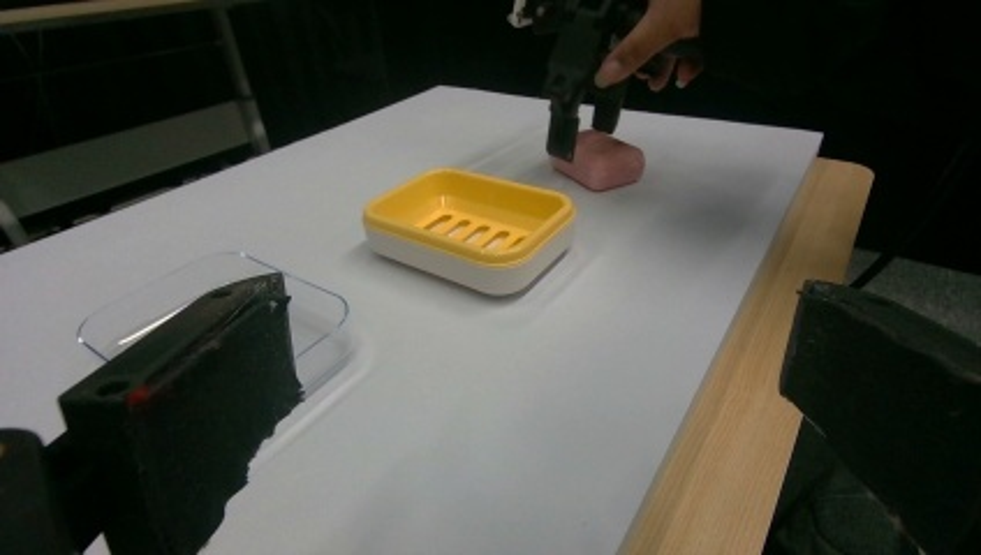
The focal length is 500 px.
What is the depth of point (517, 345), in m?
0.27
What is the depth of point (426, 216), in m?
0.39
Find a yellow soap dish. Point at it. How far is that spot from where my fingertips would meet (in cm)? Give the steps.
Where the fingertips would meet: pixel (536, 306), depth ~ 11.2 cm
Yellow soap dish: pixel (468, 227), depth ~ 37.0 cm
Forward = object depth - fingertip depth = 37.0 - 11.2 = 25.8 cm
Right of the fingertips ~ -2.5 cm
Down from the fingertips ~ -4.3 cm
Distance = sqrt(forward**2 + right**2 + down**2) = sqrt(25.8**2 + (-2.5)**2 + (-4.3)**2) = 26.3 cm
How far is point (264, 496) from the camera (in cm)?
20.7
